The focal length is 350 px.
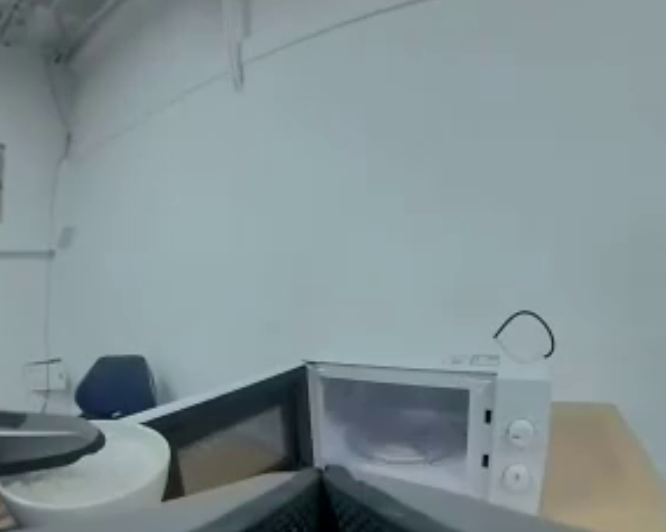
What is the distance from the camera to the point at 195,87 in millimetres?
1512

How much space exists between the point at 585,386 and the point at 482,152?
0.740 meters

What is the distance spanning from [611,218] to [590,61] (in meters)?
0.466

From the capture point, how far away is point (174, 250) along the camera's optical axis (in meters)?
1.560

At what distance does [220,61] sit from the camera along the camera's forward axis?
4.726 feet

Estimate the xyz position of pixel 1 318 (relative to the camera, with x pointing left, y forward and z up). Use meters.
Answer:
(2.097, 1.717, -0.300)

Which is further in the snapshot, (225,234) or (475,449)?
(225,234)

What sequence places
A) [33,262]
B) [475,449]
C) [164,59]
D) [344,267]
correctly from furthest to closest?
[33,262] → [164,59] → [344,267] → [475,449]

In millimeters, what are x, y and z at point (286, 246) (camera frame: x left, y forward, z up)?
(171, 1281, 73)

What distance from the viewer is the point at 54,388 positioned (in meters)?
1.951

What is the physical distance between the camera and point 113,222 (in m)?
1.801

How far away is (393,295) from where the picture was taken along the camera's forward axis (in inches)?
43.40

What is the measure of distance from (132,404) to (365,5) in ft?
6.179

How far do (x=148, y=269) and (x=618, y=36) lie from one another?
6.843 feet

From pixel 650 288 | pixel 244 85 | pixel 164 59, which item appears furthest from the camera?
pixel 164 59

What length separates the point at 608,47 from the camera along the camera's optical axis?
799 millimetres

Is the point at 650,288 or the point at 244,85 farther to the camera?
the point at 244,85

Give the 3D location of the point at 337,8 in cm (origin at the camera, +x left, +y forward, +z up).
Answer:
(-2.0, 118.9, 98.4)

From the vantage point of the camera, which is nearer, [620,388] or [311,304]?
[620,388]

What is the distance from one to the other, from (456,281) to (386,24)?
0.913 m

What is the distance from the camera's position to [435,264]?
1.045 meters

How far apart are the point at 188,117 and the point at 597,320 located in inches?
69.97

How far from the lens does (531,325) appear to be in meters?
0.921
